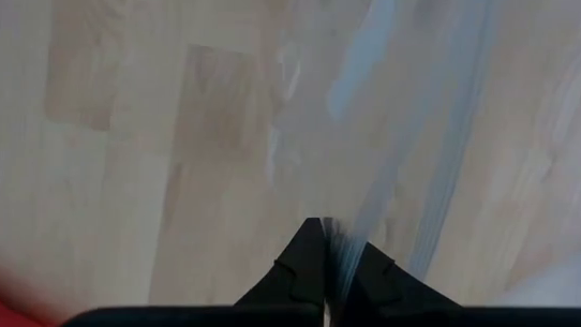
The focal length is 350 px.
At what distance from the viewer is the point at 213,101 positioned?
8.99 inches

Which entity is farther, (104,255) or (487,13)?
(104,255)

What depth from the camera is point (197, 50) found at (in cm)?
22.2

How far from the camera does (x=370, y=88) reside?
23.2 centimetres

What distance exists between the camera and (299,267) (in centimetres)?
7.1

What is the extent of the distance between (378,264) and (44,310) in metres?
0.29

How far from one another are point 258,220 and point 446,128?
5.70 inches

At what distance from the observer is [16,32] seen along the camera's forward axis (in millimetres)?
217

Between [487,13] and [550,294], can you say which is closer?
[487,13]

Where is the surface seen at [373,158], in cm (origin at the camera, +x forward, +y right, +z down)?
(24.3, 5.8, -0.4)

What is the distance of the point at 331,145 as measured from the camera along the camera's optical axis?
238mm

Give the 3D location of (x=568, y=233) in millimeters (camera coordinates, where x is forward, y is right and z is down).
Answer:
(253, 204, 51)

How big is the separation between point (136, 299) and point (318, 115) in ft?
0.62

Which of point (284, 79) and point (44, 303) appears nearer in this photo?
point (284, 79)

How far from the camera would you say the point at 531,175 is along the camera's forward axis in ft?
0.80

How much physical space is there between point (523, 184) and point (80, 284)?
1.075 feet

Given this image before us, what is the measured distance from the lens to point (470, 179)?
0.799 ft

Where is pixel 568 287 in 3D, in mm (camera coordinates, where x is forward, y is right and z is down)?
(262, 212, 95)

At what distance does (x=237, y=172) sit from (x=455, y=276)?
178mm

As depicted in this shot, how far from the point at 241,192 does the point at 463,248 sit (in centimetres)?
16.7

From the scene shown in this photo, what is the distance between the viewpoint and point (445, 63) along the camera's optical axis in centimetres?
23.2
